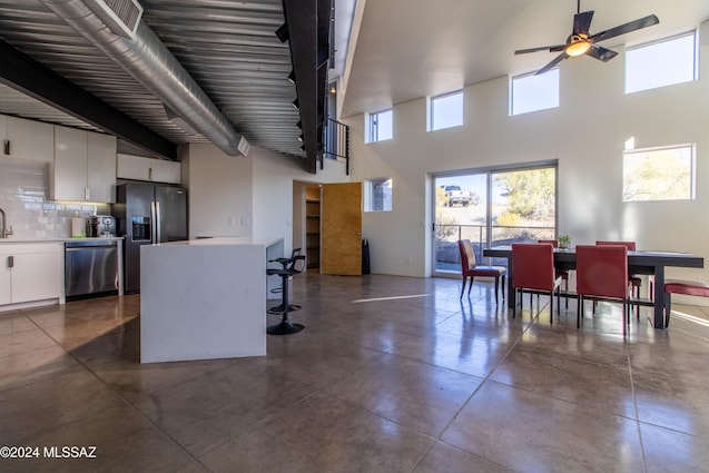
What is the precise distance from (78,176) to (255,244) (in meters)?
4.23

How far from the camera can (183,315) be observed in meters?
2.71

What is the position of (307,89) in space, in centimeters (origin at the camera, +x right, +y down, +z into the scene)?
(-46, -145, 318)

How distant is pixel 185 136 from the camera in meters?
5.61

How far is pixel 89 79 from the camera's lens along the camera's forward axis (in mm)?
3531

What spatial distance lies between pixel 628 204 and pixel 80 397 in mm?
6806

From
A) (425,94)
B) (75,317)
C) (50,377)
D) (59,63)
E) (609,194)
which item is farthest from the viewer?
(425,94)

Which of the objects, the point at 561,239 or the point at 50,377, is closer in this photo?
the point at 50,377

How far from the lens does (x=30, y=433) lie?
1726 mm

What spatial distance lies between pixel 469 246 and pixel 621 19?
11.8 ft

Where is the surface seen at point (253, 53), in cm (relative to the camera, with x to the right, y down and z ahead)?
(-92, -165, 292)

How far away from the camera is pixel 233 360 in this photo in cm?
273

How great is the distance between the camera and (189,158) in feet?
19.9

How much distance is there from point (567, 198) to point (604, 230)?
29.6 inches

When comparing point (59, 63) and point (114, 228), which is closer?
point (59, 63)

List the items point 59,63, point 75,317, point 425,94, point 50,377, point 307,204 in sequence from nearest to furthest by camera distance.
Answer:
point 50,377 < point 59,63 < point 75,317 < point 425,94 < point 307,204

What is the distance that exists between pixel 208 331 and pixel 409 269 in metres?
5.22

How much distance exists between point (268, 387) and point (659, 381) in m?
2.79

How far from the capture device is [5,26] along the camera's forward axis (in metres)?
2.55

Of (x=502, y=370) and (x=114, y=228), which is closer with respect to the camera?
(x=502, y=370)

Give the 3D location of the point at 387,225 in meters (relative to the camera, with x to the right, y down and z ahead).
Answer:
(0.80, -0.26, 7.68)

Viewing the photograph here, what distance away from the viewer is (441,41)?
4.77 m

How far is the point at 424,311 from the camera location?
432cm
